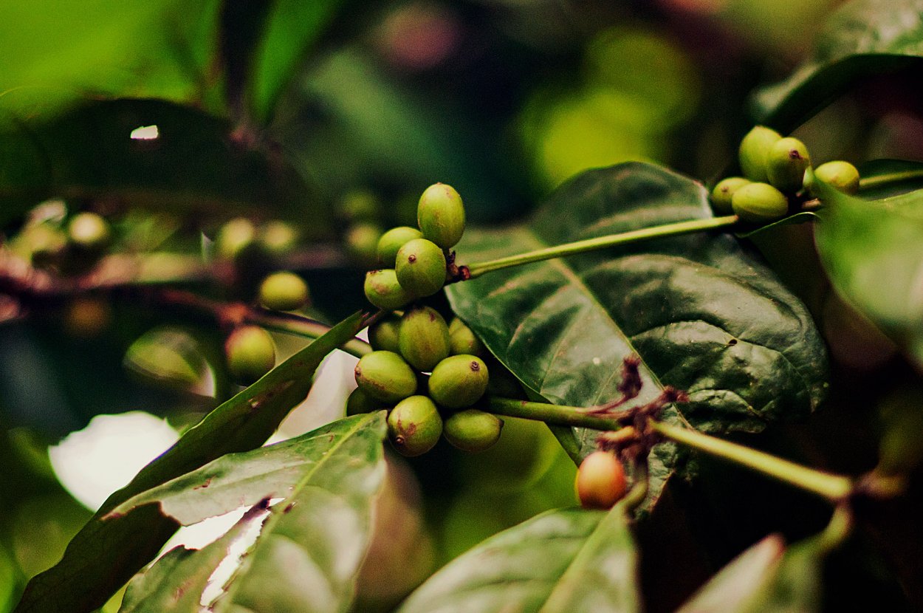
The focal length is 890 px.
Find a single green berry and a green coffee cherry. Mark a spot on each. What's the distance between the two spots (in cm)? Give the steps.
Single green berry: pixel (385, 376), depth ~ 19.7 cm
Green coffee cherry: pixel (441, 215), depth ~ 20.5 cm
Offset in the image plane ~ 3.8 cm
Depth offset = 20.5 - 19.7 = 0.8 cm
Distance = sqrt(offset in the image plane**2 + depth offset**2) = sqrt(3.8**2 + 0.8**2) = 3.9 cm
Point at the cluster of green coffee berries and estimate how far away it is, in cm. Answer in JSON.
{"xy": [424, 390], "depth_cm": 20.5}
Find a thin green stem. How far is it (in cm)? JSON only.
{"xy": [605, 243], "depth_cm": 20.6}
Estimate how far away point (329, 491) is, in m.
0.175
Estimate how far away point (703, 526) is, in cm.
20.1
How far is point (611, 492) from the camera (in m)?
0.173
